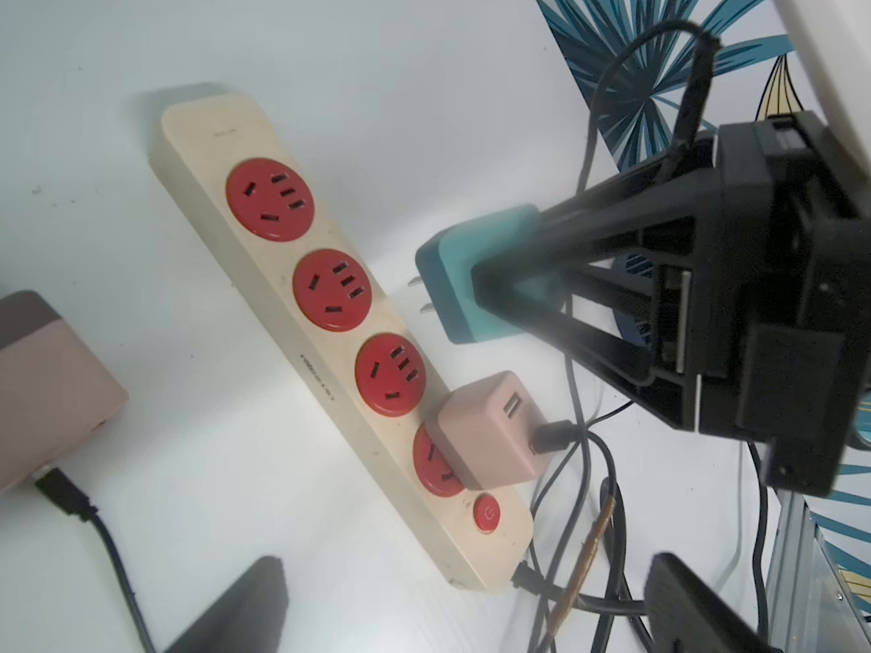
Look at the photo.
Which would be the incorrect pick if the instruction was 'take the one on the right in this view', the power strip or the teal plug?
Answer: the power strip
Of left or right, which half of the picture lacks the power strip?
Answer: right
